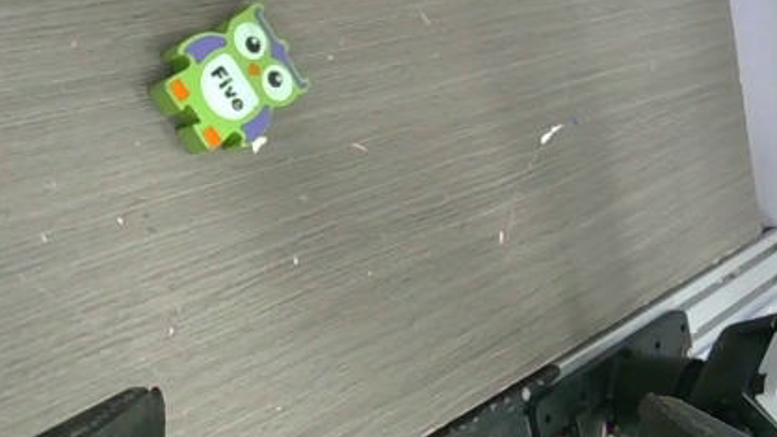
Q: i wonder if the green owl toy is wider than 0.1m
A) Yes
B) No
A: B) No
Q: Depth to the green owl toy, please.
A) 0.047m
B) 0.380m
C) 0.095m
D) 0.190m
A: B) 0.380m
